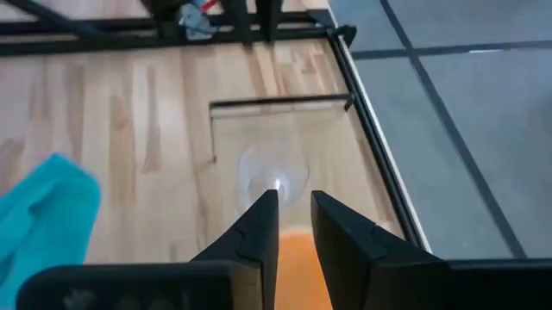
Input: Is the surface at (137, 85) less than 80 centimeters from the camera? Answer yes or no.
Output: yes
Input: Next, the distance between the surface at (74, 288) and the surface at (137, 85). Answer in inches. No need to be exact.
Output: 24 inches
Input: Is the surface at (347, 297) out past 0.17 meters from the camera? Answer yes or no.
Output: no
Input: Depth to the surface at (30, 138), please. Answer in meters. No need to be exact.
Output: 0.48 meters
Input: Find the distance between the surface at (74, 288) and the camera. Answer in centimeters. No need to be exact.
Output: 3 centimeters
